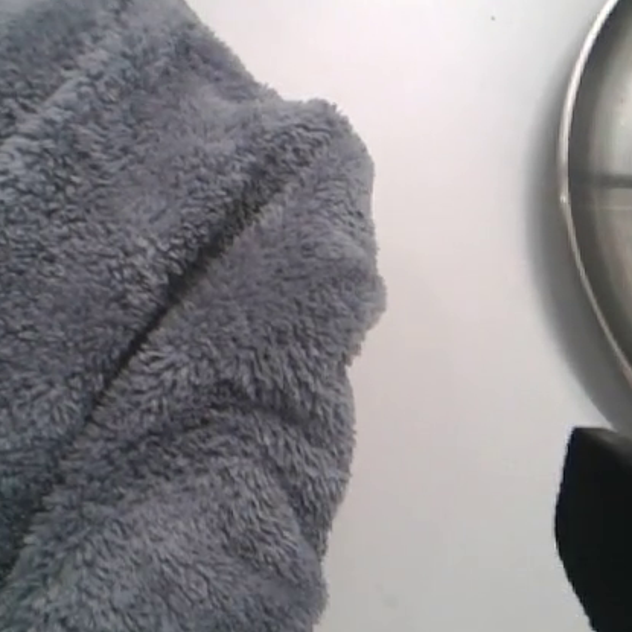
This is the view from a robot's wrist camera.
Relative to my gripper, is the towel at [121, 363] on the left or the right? My answer: left.
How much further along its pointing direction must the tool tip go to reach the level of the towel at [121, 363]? Approximately 5.0 centimeters.
